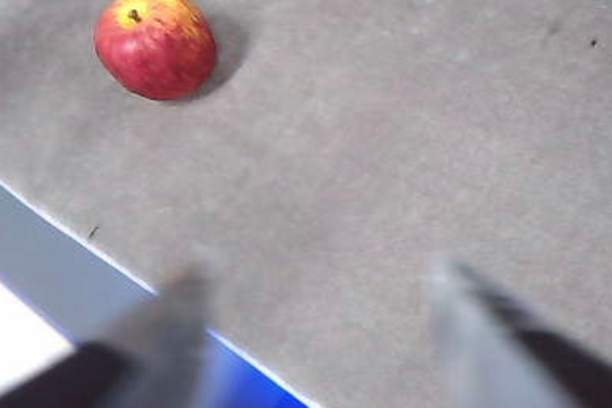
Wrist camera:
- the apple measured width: 7.7 centimetres
